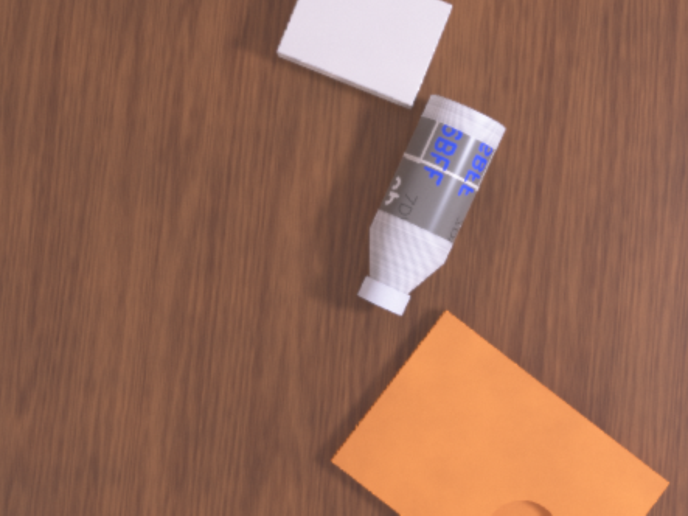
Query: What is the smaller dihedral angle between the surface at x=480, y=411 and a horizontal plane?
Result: roughly 0°
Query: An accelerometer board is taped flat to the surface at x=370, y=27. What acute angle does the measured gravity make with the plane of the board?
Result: roughly 90°
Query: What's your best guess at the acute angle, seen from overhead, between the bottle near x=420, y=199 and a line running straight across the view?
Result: roughly 65°
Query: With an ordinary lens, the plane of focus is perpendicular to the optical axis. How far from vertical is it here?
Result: roughly 89°
